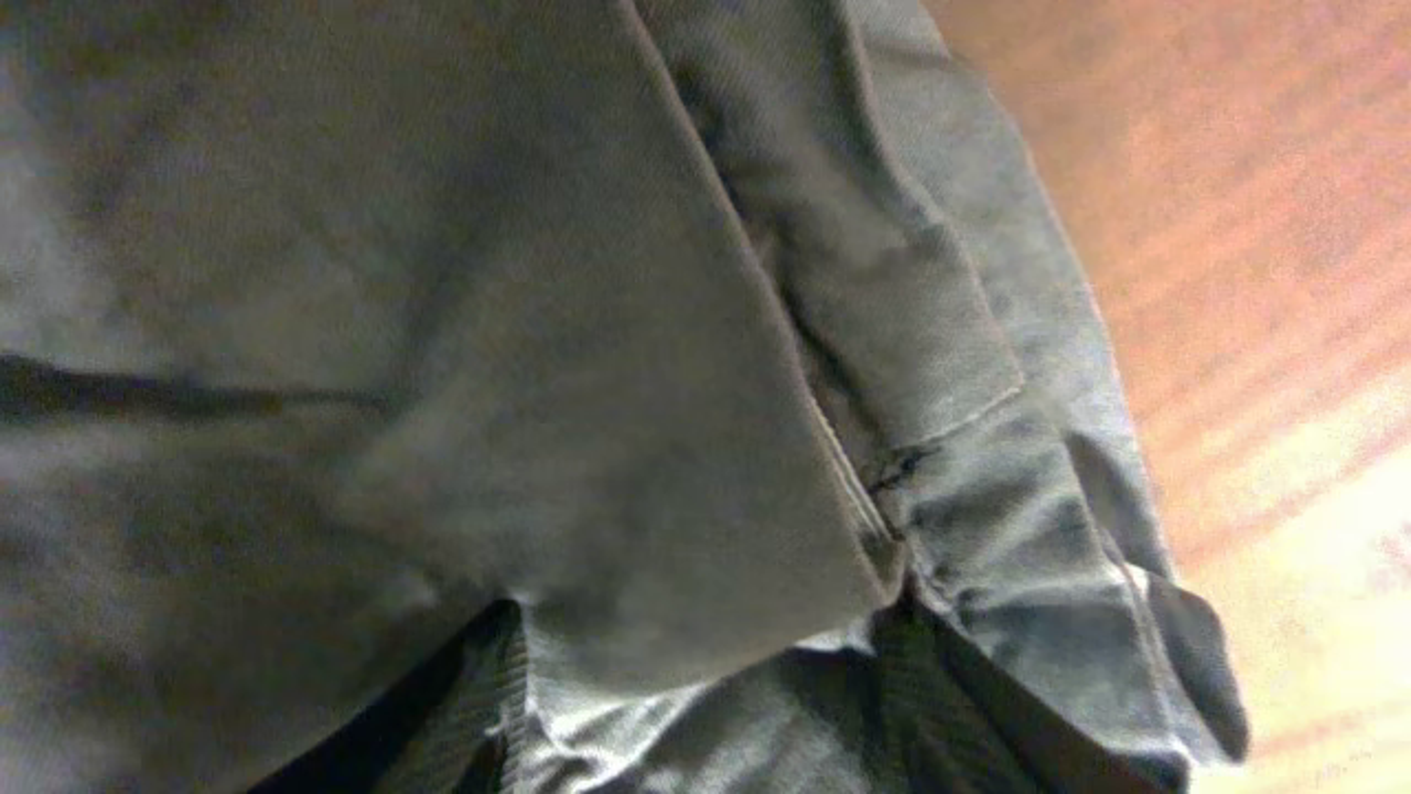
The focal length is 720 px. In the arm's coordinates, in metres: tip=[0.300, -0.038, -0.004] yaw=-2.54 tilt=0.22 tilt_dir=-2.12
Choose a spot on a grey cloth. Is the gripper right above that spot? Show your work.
Grey cloth: at (614, 290)
Going straight down, the gripper lands at: (691, 636)
Error right in the image ≈ -0.008 m
Error up in the image ≈ 0.048 m
Image right, in the arm's axes = (cos(yaw), sin(yaw)) = (cos(-2.54), sin(-2.54)) = (-0.824, -0.566)
Image up, in the arm's axes = (-sin(yaw), cos(yaw)) = (0.566, -0.824)
Move = error right * image right + error up * image up = -0.008 * (-0.824, -0.566) + 0.048 * (0.566, -0.824) = (0.034, -0.035) m
Goal = tip + move = (0.300, -0.038) + (0.034, -0.035) = (0.334, -0.073) m
Distance to move = sqrt(0.034^2 + (-0.035)^2) = 0.049 m
Lined up (within 0.02 m)? 0.049 >= 0.02, so no
